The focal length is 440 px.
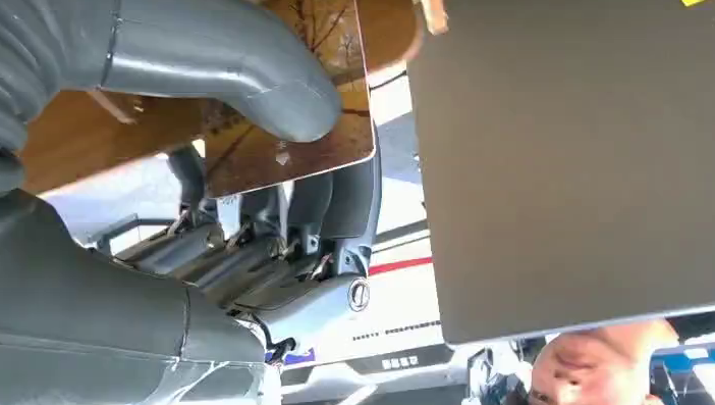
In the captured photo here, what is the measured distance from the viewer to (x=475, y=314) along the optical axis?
0.681 feet

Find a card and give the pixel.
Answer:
(321, 154)

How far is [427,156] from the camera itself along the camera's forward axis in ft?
0.848

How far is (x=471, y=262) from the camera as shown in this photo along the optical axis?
0.220m

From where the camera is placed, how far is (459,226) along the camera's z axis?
23.0cm

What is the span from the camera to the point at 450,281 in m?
0.220
